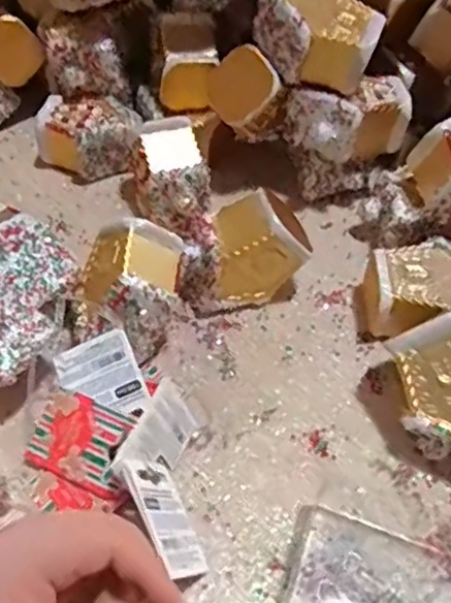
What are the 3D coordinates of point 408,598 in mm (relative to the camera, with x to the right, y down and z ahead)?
(89, 145, 318)

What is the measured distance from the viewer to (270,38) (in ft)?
1.429

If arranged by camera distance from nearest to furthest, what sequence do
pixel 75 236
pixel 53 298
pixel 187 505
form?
pixel 187 505, pixel 53 298, pixel 75 236

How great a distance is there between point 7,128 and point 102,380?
301 mm

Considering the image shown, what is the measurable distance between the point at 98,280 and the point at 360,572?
21.5 cm

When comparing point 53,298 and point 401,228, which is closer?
point 53,298

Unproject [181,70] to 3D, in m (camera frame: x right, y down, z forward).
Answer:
(-0.034, -0.174, 0.470)

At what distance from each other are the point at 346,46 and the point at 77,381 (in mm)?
273

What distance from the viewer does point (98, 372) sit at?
360 millimetres

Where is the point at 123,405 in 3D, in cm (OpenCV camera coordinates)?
(-5.8, 5.8, 35.5)

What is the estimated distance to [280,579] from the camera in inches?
12.70

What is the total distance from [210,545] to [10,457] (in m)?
0.127

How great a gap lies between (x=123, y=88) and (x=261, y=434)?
1.025 ft

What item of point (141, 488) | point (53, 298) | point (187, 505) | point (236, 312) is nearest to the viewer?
point (141, 488)

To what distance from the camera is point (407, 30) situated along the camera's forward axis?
1.545ft

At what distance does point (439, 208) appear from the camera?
0.413m

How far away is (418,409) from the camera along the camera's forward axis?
0.346 metres

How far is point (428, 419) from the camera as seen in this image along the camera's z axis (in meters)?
0.343

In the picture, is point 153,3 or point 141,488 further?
point 153,3

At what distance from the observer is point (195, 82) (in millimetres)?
480

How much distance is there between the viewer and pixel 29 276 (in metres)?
0.377

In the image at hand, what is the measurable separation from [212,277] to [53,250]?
0.329 ft

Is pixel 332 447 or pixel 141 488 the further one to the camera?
pixel 332 447
